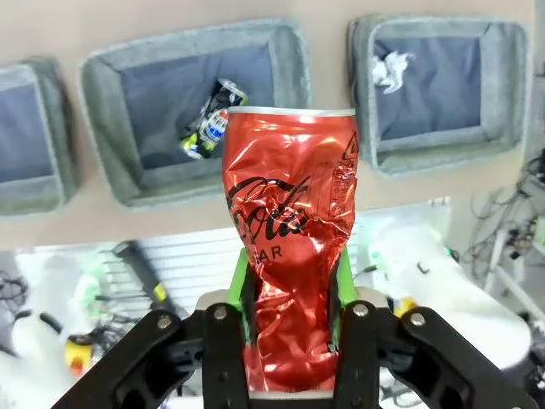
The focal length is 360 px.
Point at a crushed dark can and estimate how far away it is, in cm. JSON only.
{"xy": [210, 119], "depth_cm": 47.9}
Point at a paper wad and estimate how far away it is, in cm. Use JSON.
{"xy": [385, 69], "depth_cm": 48.2}
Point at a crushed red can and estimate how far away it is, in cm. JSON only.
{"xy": [288, 229], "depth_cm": 12.7}
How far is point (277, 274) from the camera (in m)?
0.13
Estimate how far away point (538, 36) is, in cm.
141.4
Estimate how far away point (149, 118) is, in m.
0.50
